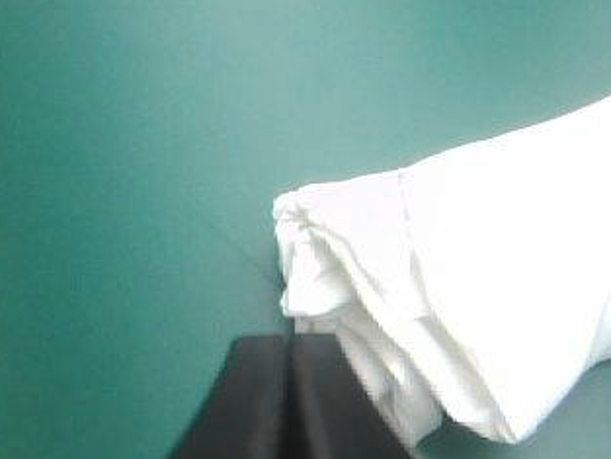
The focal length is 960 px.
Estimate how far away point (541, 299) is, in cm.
40.5
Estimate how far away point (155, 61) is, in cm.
54.5
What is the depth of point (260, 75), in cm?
53.8
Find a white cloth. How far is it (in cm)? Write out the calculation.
Position in the image: (477, 274)
Edge pixels: (486, 140), (566, 391)
Apparent size = √((566 − 486)² + (391 − 140)²) = 263 px
Real size ≈ 12.1 cm
Depth = focal length × real size ÷ apparent size = 960 × 12.1 ÷ 263 = 44.2 cm
